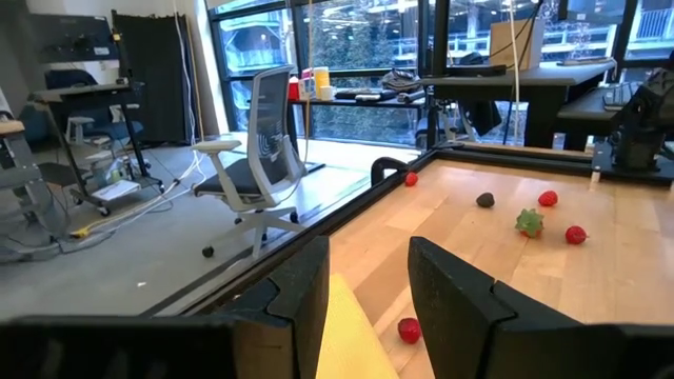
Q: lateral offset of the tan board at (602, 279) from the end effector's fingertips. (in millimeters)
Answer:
right 282
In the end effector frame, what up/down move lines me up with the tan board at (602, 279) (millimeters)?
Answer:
down 164
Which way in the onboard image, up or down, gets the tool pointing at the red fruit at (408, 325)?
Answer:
down
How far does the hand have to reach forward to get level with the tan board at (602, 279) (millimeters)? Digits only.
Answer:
224
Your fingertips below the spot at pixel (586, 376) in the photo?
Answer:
no
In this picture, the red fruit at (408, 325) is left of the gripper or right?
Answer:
right
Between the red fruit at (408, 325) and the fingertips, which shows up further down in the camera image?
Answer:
the red fruit at (408, 325)
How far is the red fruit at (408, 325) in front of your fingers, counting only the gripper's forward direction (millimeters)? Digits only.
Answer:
157
